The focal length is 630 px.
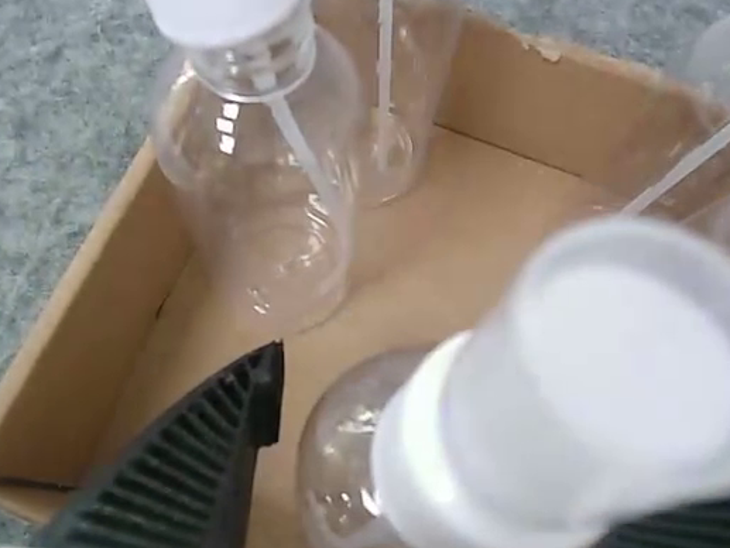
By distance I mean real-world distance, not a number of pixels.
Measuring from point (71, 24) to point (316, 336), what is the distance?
6.40 inches

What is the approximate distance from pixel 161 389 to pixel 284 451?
1.79 inches

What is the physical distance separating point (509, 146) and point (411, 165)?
43 millimetres

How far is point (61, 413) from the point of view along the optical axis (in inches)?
7.05

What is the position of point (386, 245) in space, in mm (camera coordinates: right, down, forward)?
(8, -11, 236)

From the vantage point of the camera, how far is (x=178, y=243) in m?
0.217

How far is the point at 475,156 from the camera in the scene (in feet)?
0.821

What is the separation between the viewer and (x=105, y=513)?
93 millimetres

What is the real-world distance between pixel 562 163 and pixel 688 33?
84 mm

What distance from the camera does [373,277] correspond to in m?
0.231

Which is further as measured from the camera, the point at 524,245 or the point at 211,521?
the point at 524,245

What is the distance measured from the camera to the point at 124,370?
20.8cm

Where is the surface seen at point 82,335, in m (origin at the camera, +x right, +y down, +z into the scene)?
(-0.079, 0.017, 0.178)

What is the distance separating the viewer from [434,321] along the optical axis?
22.5 cm

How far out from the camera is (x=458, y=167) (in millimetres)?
248

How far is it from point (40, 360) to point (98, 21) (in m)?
0.157

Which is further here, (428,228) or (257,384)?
(428,228)

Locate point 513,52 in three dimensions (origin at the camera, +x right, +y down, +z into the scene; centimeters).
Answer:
(4.8, -7.2, 20.8)

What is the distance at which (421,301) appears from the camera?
0.746 ft

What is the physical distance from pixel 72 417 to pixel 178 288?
0.057m

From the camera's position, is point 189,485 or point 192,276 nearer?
point 189,485
